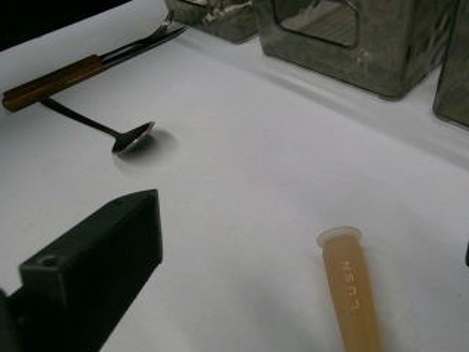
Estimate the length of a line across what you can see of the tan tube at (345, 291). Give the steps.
Actual size ≈ 1.7 cm
Endpoints: (331, 294), (372, 286)
Size in the image = √((372 − 331)² + (294 − 286)²) = 42 px
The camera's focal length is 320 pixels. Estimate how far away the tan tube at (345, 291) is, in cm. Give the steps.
Distance = focal length × actual size / size in the image = 320 × 1.7 / 42 = 13.0 cm
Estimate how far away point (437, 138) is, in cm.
19.4
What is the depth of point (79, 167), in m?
0.237
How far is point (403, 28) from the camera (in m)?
0.190
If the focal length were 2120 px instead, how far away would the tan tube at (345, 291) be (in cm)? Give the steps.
Distance = focal length × actual size / size in the image = 2120 × 1.7 / 42 = 85.8 cm
